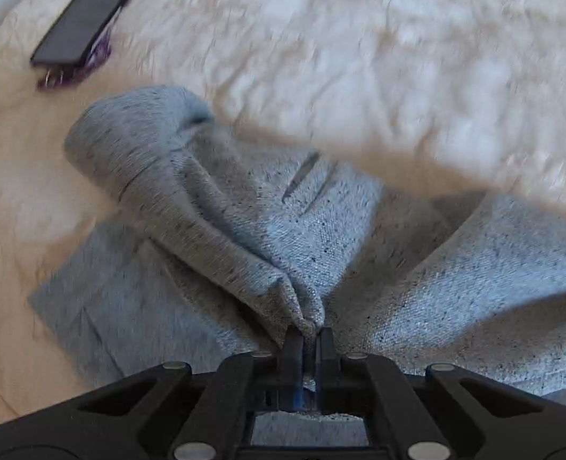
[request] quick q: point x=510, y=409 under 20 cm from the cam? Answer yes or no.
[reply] yes
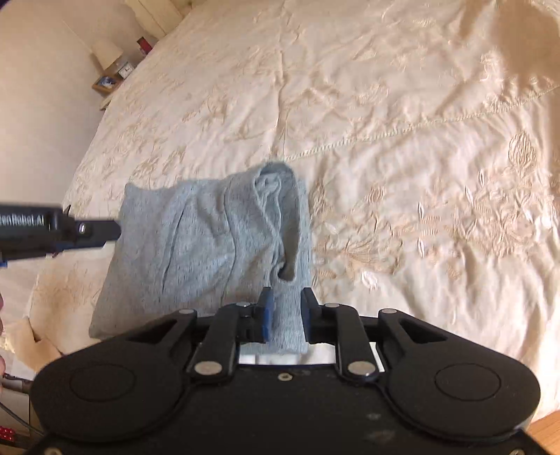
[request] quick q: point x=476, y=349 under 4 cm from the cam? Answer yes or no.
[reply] no
